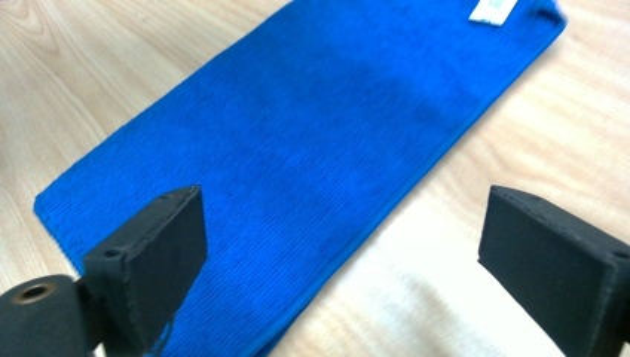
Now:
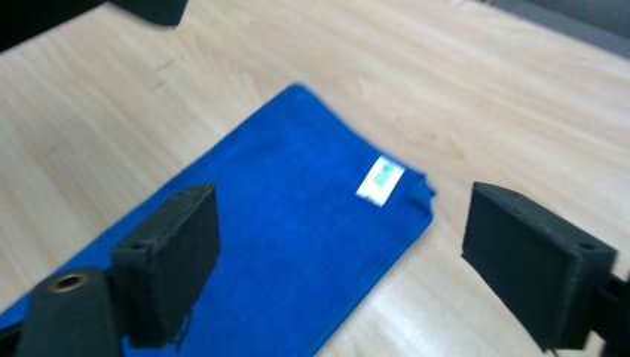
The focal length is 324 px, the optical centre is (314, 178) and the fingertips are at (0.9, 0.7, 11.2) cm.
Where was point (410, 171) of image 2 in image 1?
out of view
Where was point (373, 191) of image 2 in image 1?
[489, 13]
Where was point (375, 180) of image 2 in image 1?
[490, 3]
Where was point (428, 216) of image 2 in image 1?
[559, 24]
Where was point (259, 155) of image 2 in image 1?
out of view
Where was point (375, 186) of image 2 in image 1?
[491, 8]
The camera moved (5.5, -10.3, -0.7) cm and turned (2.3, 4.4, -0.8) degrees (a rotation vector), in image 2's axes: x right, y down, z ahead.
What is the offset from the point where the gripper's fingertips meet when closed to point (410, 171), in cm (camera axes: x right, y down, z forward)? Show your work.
Same point in image 1: out of view, so can't triangulate
Depth: about 22.7 cm
Right of the camera = (x - centre x) * depth / focal length = (410 - 314) * 22.7 / 324 = 6.7 cm
Down from the camera = (y - centre y) * depth / focal length = (171 - 178) * 22.7 / 324 = -0.5 cm
From the fingertips = (right, down, depth) - fingertips = (6.7, -0.5, 22.7) - (0.9, 0.7, 11.2) = (5.8, -1.2, 11.5) cm
Between the fingers? no
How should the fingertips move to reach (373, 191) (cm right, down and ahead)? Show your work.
Same point in image 1: (489, 13)
Lens distortion: small
With the camera's turn undone = (489, 13) rotated by (-2.3, -4.4, 0.8) degrees = (457, 37)
Shift in y = 37 - 191 = -154 px
Pixels from centre = 37 - 178 = -141 px
Depth = (focal length * move down - pixels from centre * move ahead) / shift = (324 * (-10.3) - (-141) * (-0.7)) / (-154) = (-3337.2 - 98.7) / (-154) = -3435.9 / (-154) = 22.3 cm
Right of the camera = (x - centre x) * depth / focal length = (373 - 314) * 22.3 / 324 = 4.1 cm
Down from the camera = (y - centre y) * depth / focal length = (191 - 178) * 22.3 / 324 = 0.9 cm
From the fingertips = (right, down, depth) - fingertips = (4.1, 0.9, 22.3) - (0.9, 0.7, 11.2) = (3.2, 0.2, 11.1) cm
Between the fingers? no
